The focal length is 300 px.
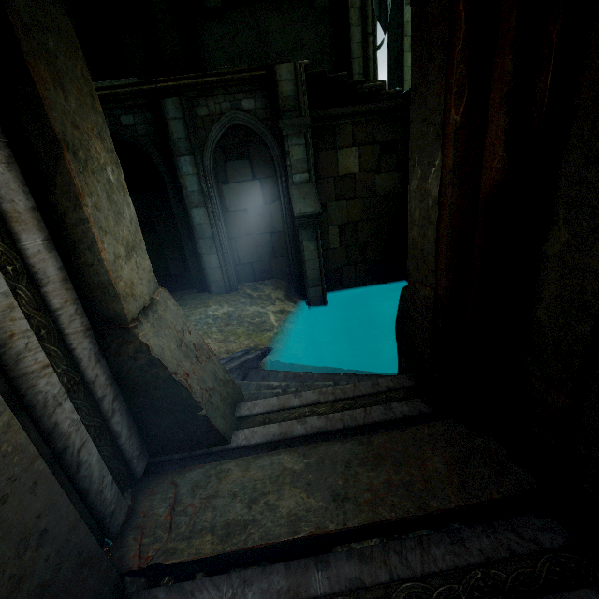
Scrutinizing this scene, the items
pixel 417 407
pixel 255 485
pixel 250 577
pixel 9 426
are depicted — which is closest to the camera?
pixel 9 426

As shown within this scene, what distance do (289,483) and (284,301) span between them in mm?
7173

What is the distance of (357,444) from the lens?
2.20 m

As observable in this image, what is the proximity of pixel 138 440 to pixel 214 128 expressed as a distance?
7542 millimetres

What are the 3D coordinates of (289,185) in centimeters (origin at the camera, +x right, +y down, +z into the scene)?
(-26, -298, 784)

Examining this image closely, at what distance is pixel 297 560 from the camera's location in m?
1.60

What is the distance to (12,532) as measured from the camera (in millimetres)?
1075

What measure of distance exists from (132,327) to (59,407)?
0.56m

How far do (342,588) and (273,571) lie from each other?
356mm

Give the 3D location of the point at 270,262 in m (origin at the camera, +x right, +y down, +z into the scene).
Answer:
(-0.93, -1.17, 9.45)

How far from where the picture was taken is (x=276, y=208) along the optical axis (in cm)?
885

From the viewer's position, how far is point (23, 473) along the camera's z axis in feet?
3.78

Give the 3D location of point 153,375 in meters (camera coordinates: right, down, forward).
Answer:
(-1.00, 0.52, 2.05)

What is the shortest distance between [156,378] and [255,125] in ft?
24.4

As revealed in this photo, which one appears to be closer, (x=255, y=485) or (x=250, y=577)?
(x=250, y=577)

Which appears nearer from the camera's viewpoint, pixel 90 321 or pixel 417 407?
pixel 90 321

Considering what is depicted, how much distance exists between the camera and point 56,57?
1.59 metres

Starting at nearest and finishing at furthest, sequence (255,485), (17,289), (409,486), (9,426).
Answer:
(9,426)
(17,289)
(409,486)
(255,485)

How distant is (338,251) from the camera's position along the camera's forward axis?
30.3 ft

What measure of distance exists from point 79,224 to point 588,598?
3078mm

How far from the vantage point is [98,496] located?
171cm

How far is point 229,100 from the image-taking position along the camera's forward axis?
7316 mm
